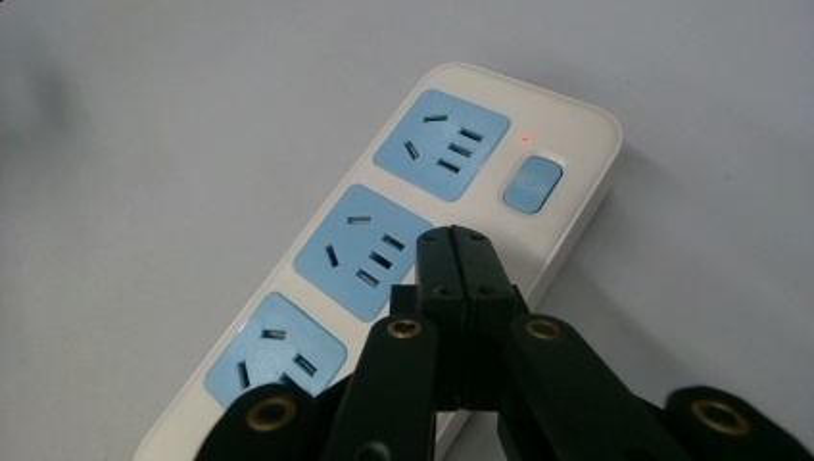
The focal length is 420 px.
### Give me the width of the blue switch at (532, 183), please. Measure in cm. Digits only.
1.1

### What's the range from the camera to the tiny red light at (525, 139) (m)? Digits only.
0.125

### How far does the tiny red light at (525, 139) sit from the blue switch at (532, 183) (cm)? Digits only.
1.5

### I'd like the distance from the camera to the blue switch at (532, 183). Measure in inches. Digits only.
4.7

